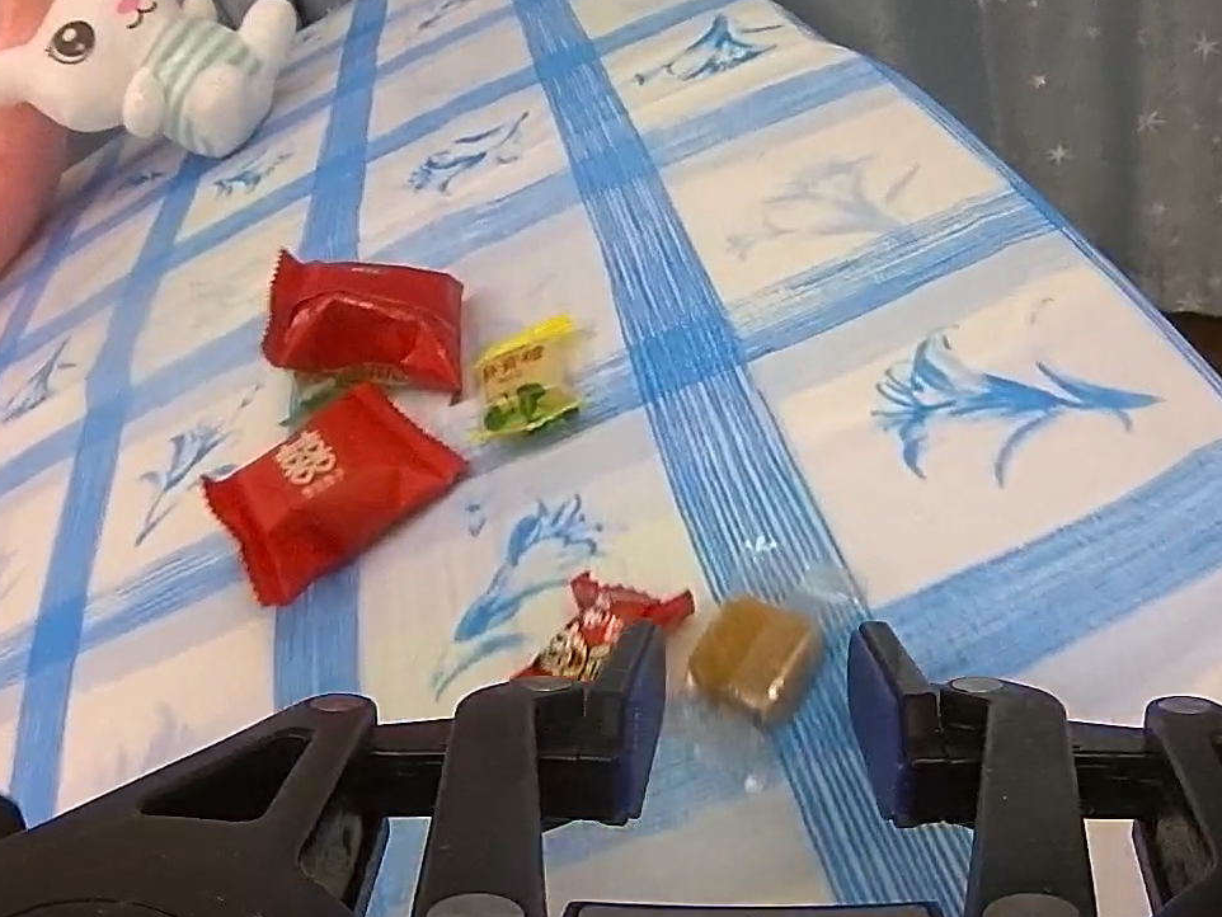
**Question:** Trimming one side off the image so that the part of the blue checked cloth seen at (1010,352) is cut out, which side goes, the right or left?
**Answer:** right

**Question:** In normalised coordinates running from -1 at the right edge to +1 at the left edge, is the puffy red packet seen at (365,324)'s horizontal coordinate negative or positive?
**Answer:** positive

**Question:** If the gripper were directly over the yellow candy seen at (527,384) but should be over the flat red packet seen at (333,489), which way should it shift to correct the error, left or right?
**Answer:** left

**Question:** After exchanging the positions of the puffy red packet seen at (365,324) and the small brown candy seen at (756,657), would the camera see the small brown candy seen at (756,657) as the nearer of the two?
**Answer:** no

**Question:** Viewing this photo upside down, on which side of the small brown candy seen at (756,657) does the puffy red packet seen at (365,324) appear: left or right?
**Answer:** right

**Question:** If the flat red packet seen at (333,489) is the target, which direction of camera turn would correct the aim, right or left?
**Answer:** left

